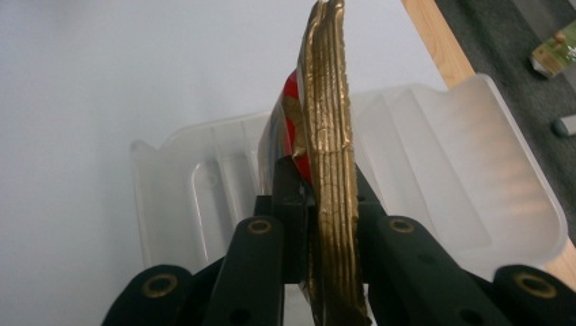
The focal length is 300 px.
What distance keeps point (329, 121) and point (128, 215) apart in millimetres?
223

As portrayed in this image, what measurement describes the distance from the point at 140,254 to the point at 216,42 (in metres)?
0.21

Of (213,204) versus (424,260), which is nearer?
(424,260)

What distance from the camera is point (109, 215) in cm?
23.9

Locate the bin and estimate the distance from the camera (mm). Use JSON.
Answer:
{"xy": [469, 177], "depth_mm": 229}

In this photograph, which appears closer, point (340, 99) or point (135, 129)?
point (340, 99)

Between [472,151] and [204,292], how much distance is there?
8.94 inches

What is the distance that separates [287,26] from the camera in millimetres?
314

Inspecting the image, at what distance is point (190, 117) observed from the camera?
0.891ft

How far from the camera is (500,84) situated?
115.1cm

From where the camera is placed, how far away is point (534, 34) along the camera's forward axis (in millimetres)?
1244

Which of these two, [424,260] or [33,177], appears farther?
[33,177]

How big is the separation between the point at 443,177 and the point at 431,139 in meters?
0.04

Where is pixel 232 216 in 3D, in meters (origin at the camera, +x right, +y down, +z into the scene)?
(-0.045, 0.045, 0.245)

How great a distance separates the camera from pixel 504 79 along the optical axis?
1161 mm

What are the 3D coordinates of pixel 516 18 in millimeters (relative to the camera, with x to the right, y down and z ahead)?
(987, -621, 1261)

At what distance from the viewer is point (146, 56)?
0.29 meters

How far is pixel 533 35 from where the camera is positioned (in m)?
1.24
